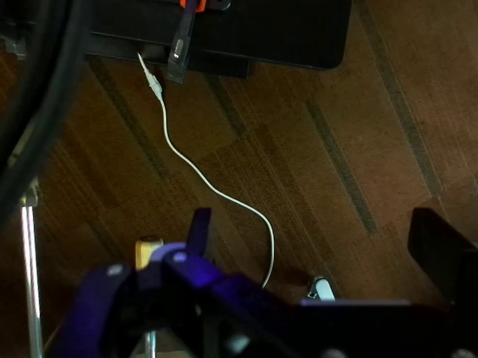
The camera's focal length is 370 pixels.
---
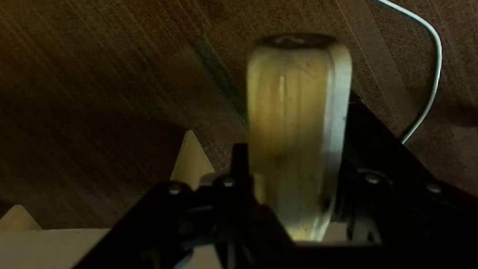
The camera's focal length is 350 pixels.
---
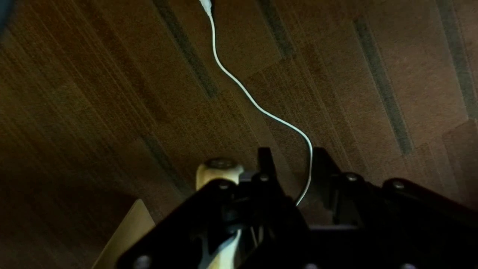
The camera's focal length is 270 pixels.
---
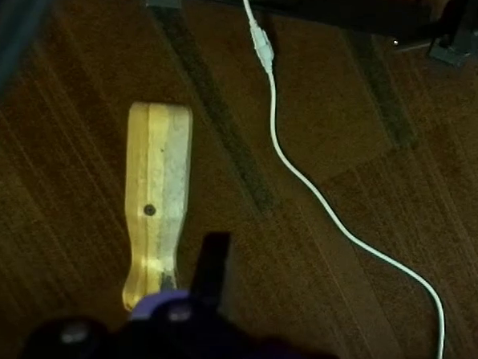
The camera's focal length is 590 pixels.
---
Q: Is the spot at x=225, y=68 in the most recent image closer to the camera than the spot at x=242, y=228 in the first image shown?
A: Yes.
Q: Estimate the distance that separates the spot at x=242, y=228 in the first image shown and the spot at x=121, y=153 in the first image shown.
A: ~0.53 m.
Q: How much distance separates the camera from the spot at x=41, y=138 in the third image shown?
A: ~1.02 m.
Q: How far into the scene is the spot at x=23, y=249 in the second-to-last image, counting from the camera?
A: ~1.13 m.
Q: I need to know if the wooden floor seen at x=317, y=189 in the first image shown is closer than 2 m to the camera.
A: Yes.
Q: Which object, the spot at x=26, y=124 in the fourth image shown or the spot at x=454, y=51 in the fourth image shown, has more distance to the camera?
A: The spot at x=26, y=124 in the fourth image shown.
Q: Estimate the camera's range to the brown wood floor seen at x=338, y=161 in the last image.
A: ~1.22 m.
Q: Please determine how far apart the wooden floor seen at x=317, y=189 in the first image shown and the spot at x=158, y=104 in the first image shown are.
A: ~0.69 m.
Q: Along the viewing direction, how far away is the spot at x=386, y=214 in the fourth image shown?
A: ~1.25 m.
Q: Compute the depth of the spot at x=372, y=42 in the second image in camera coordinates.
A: ~0.99 m.
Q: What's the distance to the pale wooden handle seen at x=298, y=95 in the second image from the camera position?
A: ~0.12 m.
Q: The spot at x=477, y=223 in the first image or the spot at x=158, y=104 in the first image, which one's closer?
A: The spot at x=158, y=104 in the first image.
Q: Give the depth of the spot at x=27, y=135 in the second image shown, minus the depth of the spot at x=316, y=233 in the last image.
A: -0.19 m.
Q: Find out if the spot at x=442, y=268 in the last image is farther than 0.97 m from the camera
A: Yes.
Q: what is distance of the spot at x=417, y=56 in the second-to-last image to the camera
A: ~1.10 m.
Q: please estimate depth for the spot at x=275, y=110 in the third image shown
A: ~1.10 m.
